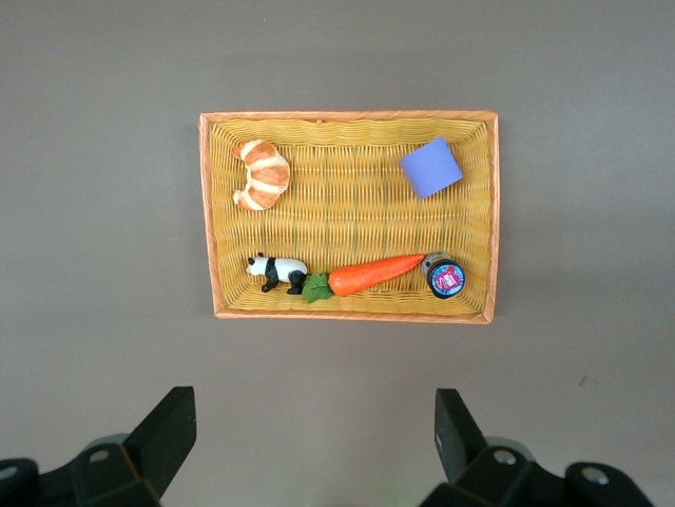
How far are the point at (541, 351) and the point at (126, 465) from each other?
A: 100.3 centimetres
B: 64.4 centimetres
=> B: 64.4 centimetres
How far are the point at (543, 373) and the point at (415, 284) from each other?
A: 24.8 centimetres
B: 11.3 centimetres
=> A: 24.8 centimetres
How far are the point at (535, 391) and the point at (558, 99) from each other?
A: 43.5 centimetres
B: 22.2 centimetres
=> A: 43.5 centimetres
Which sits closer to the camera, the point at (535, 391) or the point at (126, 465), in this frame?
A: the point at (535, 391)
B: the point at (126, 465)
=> B: the point at (126, 465)
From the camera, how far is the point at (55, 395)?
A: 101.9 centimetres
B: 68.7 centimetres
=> B: 68.7 centimetres
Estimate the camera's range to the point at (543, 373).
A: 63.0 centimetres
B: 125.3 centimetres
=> A: 63.0 centimetres
